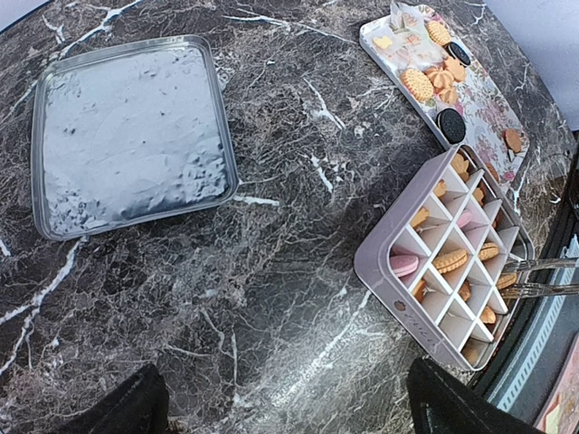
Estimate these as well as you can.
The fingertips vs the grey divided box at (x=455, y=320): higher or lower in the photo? lower
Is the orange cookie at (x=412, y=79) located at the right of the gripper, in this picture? yes
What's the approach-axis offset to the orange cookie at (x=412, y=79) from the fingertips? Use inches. 12.5 inches
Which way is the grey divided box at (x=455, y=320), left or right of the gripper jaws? right
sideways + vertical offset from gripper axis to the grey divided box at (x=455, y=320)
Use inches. right 7.0 inches and down 4.9 inches
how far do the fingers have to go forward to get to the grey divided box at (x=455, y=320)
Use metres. 0.150 metres
